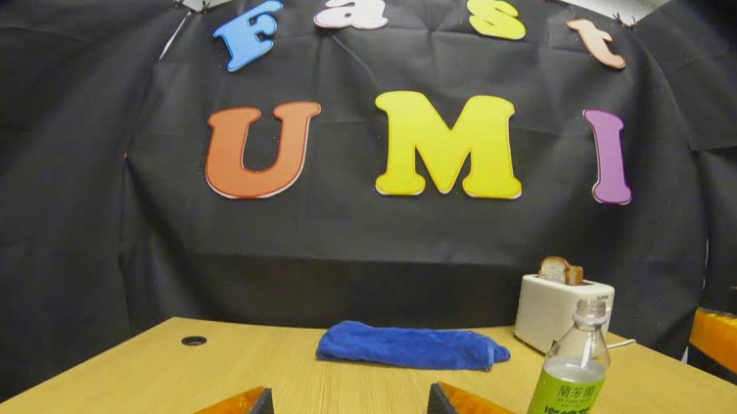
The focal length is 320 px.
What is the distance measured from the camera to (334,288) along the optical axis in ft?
2.08

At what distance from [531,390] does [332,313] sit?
0.44m

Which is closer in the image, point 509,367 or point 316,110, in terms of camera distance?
point 509,367

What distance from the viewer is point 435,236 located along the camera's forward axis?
0.65 meters

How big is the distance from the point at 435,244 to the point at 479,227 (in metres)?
0.11

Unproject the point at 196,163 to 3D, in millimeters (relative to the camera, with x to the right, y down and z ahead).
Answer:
(-443, -146, 729)

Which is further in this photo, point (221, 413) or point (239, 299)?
point (239, 299)

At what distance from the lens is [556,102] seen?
713 mm

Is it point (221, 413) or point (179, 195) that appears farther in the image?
point (179, 195)

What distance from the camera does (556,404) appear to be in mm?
154

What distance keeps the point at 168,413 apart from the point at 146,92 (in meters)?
1.02

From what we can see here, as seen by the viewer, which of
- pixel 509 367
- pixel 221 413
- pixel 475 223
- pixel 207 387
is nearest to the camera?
pixel 221 413

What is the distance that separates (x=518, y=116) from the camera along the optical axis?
0.71m

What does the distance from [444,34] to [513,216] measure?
2.059 feet

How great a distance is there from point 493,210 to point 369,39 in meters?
0.64

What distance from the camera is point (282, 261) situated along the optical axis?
644 millimetres

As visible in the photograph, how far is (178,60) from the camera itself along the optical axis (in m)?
0.82

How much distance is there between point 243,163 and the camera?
72.2cm

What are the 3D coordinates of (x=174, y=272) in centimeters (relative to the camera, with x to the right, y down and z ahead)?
(-49.1, 17.0, 66.8)

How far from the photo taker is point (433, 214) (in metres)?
0.66

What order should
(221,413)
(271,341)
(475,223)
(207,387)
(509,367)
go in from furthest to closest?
(475,223)
(271,341)
(509,367)
(207,387)
(221,413)

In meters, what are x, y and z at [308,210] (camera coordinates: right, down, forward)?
(-0.130, 0.008, 0.676)

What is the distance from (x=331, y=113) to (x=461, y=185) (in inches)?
14.46
